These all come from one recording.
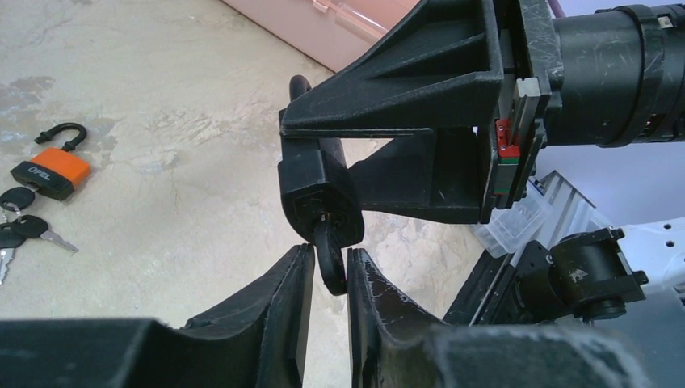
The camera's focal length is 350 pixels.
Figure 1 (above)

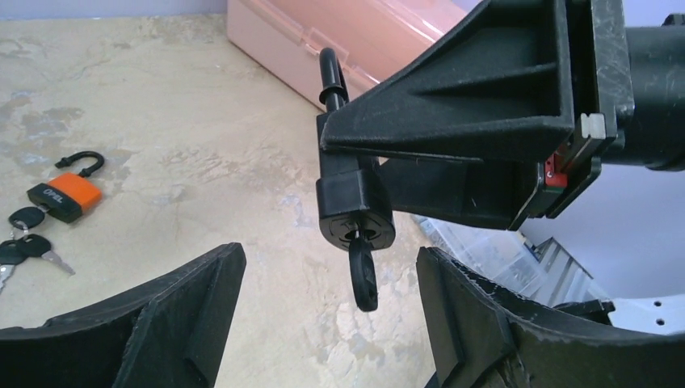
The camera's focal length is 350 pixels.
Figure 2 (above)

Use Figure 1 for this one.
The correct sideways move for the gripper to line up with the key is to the left.
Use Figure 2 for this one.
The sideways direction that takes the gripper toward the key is left.
